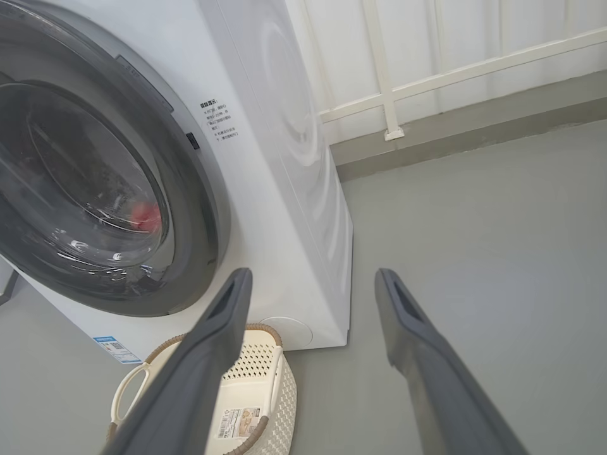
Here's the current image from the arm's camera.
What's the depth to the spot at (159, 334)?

24.4 inches

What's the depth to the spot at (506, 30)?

35.3 inches

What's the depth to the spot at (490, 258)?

25.2 inches

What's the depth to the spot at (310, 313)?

20.3 inches

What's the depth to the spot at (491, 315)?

21.1 inches

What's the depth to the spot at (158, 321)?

23.3 inches

